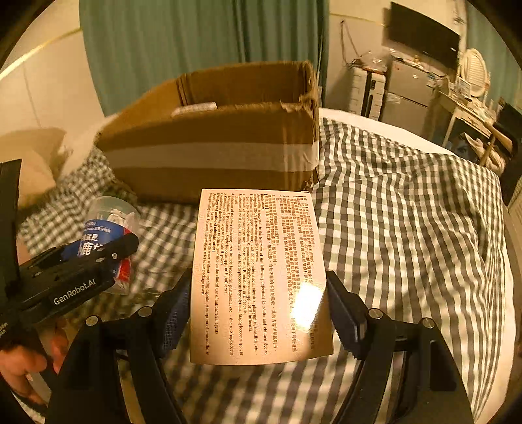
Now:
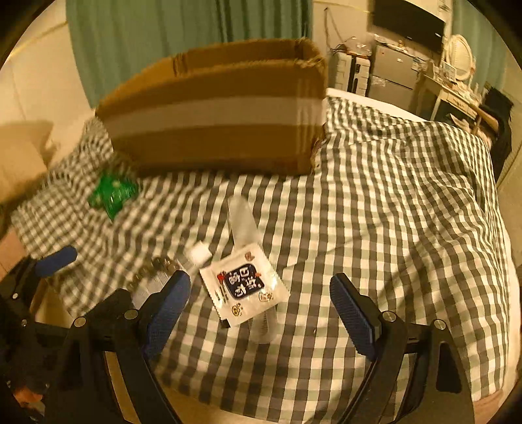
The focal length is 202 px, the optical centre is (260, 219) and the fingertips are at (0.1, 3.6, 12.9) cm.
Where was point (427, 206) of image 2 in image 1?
[424, 252]
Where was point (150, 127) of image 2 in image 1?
[147, 163]
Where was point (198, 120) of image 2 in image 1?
[191, 161]
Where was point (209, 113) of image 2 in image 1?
[201, 156]
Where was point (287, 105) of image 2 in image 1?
[275, 152]
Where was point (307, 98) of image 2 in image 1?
[295, 145]
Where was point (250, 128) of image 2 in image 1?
[239, 172]
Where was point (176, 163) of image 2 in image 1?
[173, 197]
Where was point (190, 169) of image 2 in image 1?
[186, 203]
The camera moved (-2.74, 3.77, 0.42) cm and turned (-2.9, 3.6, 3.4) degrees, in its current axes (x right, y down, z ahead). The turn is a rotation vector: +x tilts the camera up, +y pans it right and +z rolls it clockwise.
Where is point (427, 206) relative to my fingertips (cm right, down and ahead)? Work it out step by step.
Match in image 1: (424, 252)
Lens distortion: too large to triangulate
Depth by eye ≈ 20.5 cm
Right of the camera ≈ 22.8 cm
Down from the camera ≈ -1.7 cm
Offset = (right, down, depth) − fingertips = (22.8, -1.7, 20.5) − (0.1, 3.6, 12.9) = (22.7, -5.3, 7.6) cm
Between the fingers? no
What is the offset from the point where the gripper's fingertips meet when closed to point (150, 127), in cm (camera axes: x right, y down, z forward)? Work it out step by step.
Match in image 1: (147, 163)
Lens distortion: too large to triangulate
Depth by eye ≈ 18.7 cm
Right of the camera ≈ -12.5 cm
Down from the camera ≈ -10.4 cm
Offset = (right, down, depth) − fingertips = (-12.5, -10.4, 18.7) − (0.1, 3.6, 12.9) = (-12.6, -14.0, 5.8) cm
Between the fingers? no
